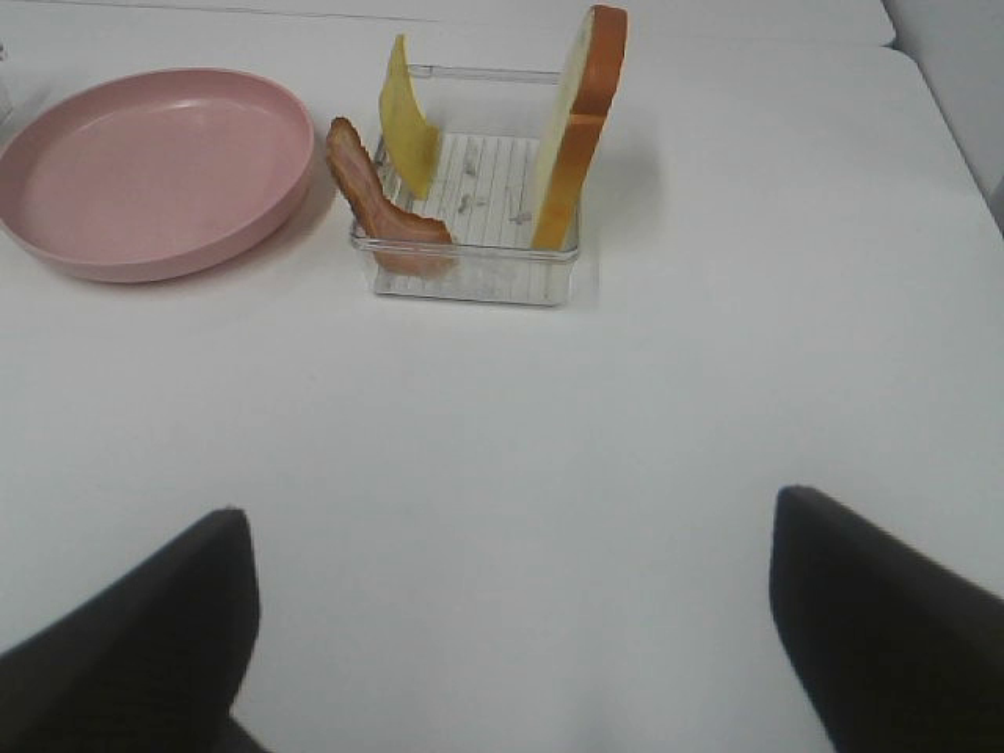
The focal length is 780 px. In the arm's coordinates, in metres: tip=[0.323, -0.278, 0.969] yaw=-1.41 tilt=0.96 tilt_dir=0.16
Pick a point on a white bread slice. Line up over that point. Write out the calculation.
White bread slice: at (590, 74)
Going straight down, the gripper lands: below the picture
Error right in the picture ≈ 0.055 m
Error up in the picture ≈ 0.312 m
Picture right, in the arm's axes = (cos(yaw), sin(yaw)) = (cos(-1.41), sin(-1.41)) = (0.160, -0.987)
Picture up, in the arm's axes = (-sin(yaw), cos(yaw)) = (0.987, 0.160)
Move = error right × picture right + error up × picture up = 0.055 × (0.160, -0.987) + 0.312 × (0.987, 0.160) = (0.317, -0.004) m
Goal = tip + move = (0.323, -0.278) + (0.317, -0.004) = (0.640, -0.282) m
Length of the move = √(0.317² + (-0.004)²) = 0.317 m
Lined up before the move (within 0.02 m)? 0.317 ≥ 0.02, so no
